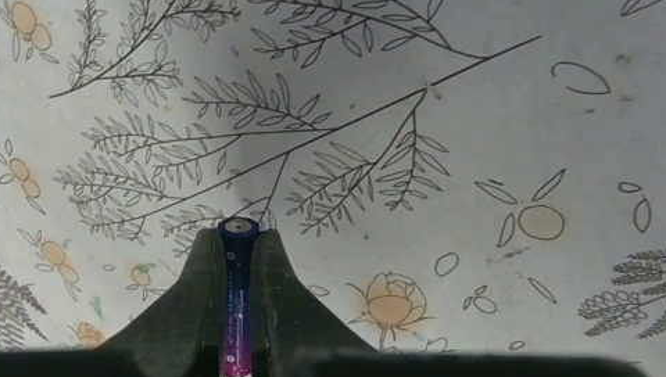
(1) Camera-wise, the surface at column 368, row 28 or the surface at column 21, row 125, which is closer? Reply in plain English.
Solution: Of the two, the surface at column 368, row 28 and the surface at column 21, row 125, the one nearest the camera is the surface at column 368, row 28.
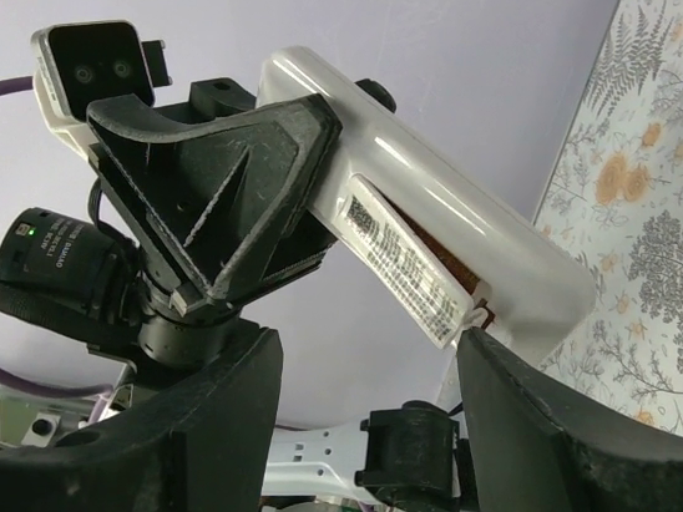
(2) Camera-wise, the surface at column 596, row 251 or the surface at column 476, row 442, which is closer? Reply in plain English.
Solution: Of the two, the surface at column 596, row 251 and the surface at column 476, row 442, the one nearest the camera is the surface at column 476, row 442.
